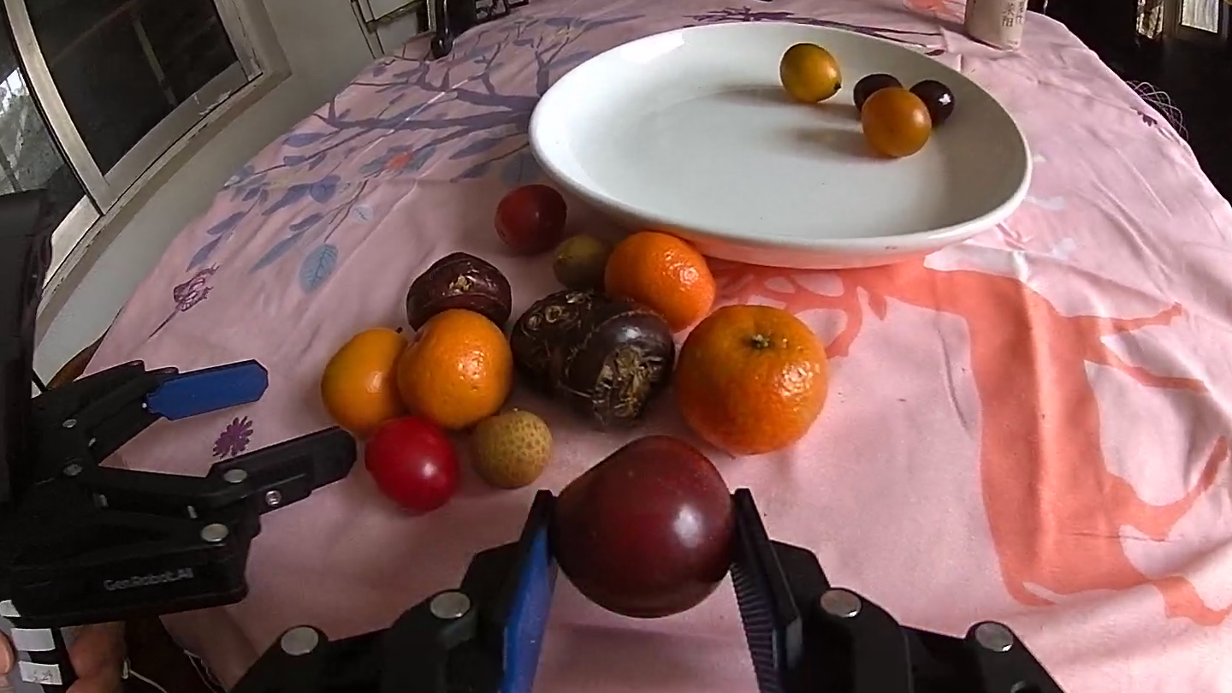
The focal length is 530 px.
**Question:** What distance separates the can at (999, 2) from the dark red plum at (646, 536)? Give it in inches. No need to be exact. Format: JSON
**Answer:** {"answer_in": 22}

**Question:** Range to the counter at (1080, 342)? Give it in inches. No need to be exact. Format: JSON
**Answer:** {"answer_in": 6}

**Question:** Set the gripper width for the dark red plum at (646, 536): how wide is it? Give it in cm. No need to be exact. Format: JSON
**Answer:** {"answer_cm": 4}

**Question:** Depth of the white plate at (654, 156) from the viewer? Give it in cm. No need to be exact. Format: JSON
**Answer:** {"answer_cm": 25}

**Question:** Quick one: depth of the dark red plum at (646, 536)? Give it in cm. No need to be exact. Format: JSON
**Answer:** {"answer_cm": 10}

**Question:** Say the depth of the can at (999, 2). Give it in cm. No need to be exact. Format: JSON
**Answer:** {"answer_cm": 32}

